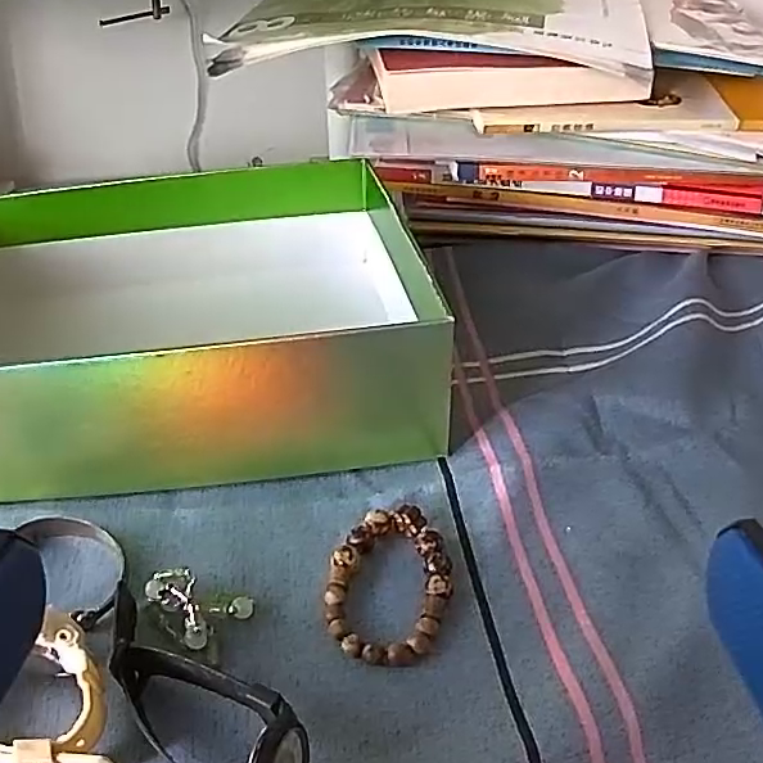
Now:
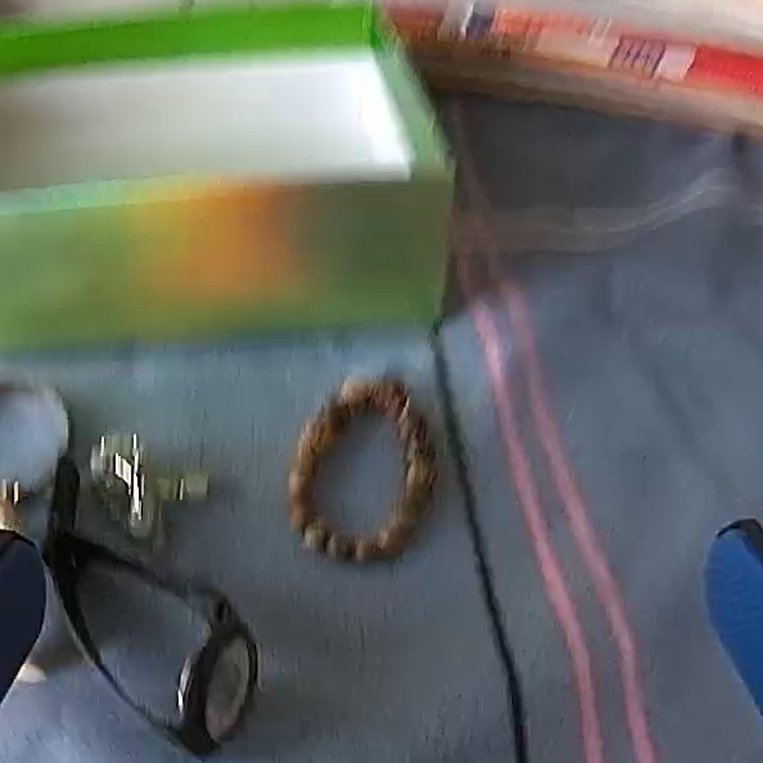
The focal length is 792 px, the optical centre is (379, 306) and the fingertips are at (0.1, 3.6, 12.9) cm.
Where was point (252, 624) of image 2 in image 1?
[302, 718]
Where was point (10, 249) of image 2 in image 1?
[54, 401]
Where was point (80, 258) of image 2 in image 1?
[118, 408]
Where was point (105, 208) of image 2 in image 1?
[137, 361]
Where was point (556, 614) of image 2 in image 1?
[568, 696]
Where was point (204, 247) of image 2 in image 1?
[230, 394]
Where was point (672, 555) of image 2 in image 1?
[667, 641]
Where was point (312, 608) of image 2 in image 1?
[351, 707]
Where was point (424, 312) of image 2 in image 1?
[433, 446]
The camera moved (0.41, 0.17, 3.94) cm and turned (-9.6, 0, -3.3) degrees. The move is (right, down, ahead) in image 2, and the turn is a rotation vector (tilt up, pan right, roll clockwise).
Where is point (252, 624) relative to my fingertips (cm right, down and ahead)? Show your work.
In image 1: (302, 718)
Lens distortion: too large to triangulate
Depth by eye: about 21.6 cm
Right of the camera: about -3.7 cm
Down from the camera: about 9.3 cm
Offset = (right, down, depth) - fingertips = (-3.7, 9.3, 21.6) - (0.1, 3.6, 12.9) = (-3.8, 5.7, 8.7) cm
Between the fingers? no
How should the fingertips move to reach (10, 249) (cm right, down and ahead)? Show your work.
In image 1: (54, 401)
Lens distortion: too large to triangulate
Depth by eye: about 26.4 cm
Right of the camera: about -13.3 cm
Down from the camera: about -2.1 cm
Offset = (right, down, depth) - fingertips = (-13.3, -2.1, 26.4) - (0.1, 3.6, 12.9) = (-13.4, -5.7, 13.5) cm
Between the fingers? no
